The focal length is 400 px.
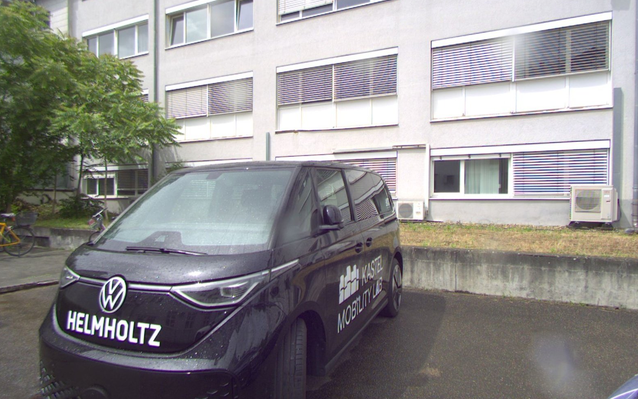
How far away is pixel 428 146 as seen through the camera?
12186 mm

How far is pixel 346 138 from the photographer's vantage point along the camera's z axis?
1323 centimetres

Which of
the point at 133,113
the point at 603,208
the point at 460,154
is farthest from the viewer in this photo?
the point at 133,113

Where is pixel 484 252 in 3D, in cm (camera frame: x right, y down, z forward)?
(259, 81, 656)

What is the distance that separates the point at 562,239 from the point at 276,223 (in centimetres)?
669

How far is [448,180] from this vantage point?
1219 cm

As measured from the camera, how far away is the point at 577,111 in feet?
35.4

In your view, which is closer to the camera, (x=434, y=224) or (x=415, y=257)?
(x=415, y=257)

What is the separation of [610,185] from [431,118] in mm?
4591

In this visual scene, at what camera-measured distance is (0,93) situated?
11.7m

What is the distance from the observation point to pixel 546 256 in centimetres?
625

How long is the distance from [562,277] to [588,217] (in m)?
5.23

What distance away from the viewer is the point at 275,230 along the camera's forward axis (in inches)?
105

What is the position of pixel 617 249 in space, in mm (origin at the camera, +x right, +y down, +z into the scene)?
(4571, 744, 6570)

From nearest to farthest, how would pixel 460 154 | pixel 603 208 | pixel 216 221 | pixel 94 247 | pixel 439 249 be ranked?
pixel 94 247
pixel 216 221
pixel 439 249
pixel 603 208
pixel 460 154

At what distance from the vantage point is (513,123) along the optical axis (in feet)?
37.3

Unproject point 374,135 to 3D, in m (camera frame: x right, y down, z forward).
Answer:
(1.70, -1.92, 12.84)

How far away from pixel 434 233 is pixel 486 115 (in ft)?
14.6

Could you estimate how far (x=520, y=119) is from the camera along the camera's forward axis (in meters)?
11.3

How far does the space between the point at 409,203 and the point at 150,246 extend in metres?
10.1

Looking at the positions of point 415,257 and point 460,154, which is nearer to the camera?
point 415,257

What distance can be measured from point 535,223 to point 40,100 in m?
14.9

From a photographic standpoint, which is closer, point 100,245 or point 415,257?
point 100,245
